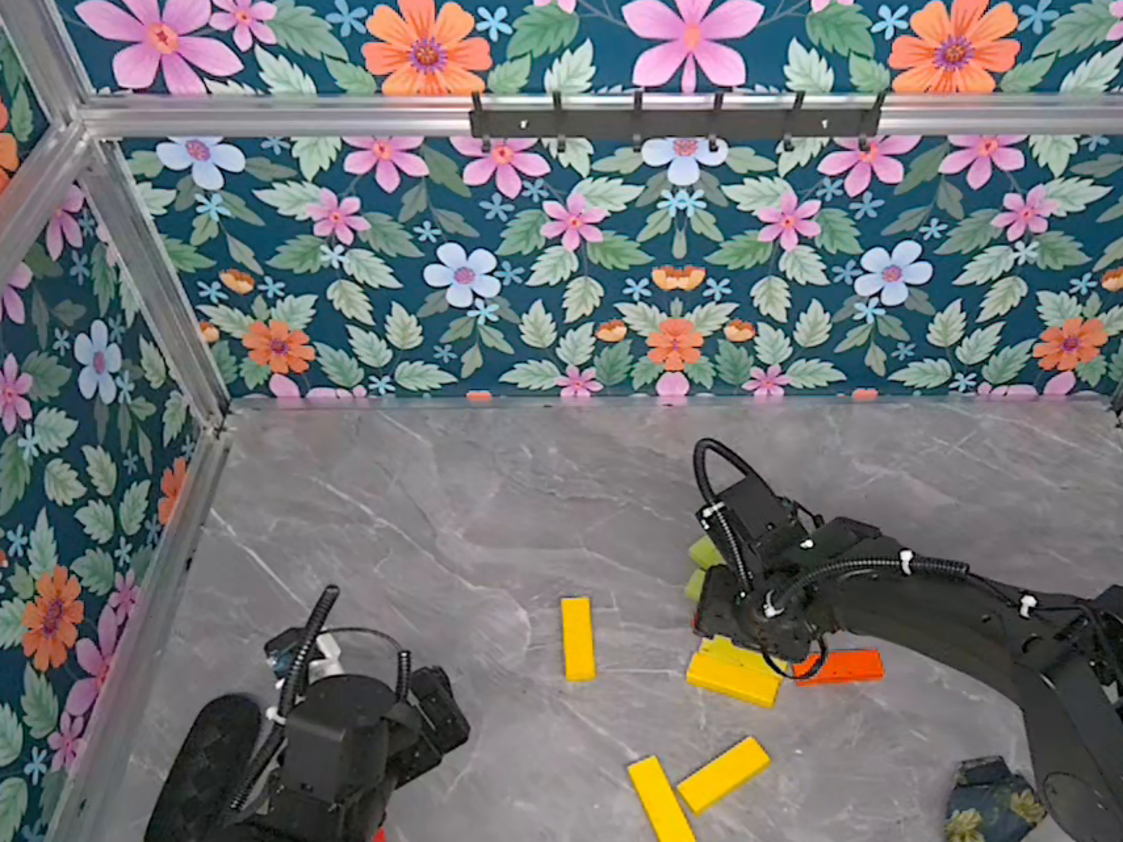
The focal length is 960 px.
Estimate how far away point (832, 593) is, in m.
0.68
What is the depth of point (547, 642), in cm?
100.6
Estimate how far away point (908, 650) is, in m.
0.64
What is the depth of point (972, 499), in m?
1.14
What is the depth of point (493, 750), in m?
0.94
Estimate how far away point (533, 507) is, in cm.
112.1
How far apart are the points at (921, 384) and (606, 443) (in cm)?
41.8
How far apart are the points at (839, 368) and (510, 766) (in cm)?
64.8
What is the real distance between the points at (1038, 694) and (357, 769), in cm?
41.0
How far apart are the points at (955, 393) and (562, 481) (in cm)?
53.0
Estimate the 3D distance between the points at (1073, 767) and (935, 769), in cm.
42.0
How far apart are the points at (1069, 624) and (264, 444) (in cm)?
96.6
